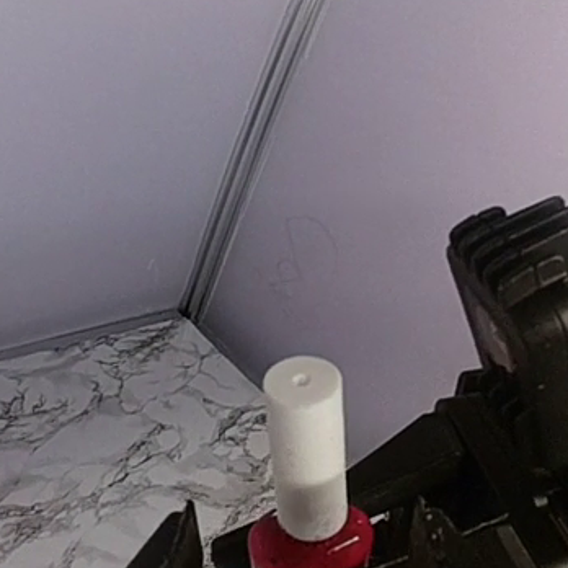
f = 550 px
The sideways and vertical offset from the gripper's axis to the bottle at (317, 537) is 0 centimetres to the right and 2 centimetres down.
